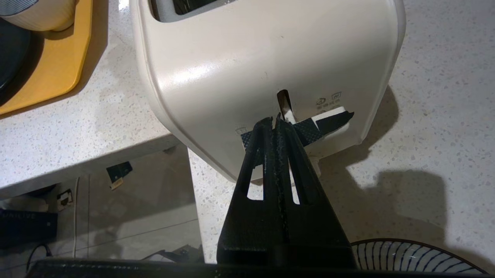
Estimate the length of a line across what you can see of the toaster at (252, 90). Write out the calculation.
True size ~ 12.5 cm
Edges: (145, 90), (384, 90)
Size in pixels = 384 - 145 = 239 px
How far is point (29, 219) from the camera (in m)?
1.247
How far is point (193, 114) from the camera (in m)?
0.117
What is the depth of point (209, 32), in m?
0.115
